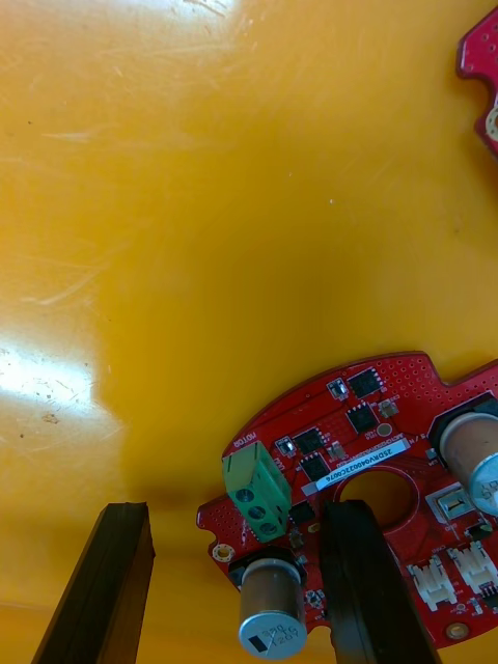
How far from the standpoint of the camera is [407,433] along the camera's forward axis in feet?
0.32

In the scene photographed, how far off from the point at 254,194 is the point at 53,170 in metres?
0.04

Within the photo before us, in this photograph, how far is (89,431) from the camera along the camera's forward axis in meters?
0.10

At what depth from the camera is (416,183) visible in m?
0.08

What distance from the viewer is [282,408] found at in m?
0.10

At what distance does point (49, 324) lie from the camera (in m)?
0.09

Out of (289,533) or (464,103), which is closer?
(464,103)

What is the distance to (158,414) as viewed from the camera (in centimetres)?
9.8

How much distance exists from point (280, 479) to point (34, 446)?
62 mm

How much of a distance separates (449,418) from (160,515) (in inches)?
3.12

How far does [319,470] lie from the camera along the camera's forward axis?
100mm

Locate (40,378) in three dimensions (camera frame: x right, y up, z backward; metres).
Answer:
(-0.045, -0.013, -0.093)

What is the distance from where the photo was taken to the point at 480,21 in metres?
0.06

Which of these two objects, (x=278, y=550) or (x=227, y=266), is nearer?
(x=227, y=266)

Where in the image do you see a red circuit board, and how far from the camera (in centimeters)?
(353, 455), 9.8 centimeters

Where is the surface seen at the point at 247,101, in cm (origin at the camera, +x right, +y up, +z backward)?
(0.1, 3.9, -7.1)

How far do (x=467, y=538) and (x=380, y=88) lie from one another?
0.347 ft

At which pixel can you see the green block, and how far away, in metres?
(255,491), 0.091 metres
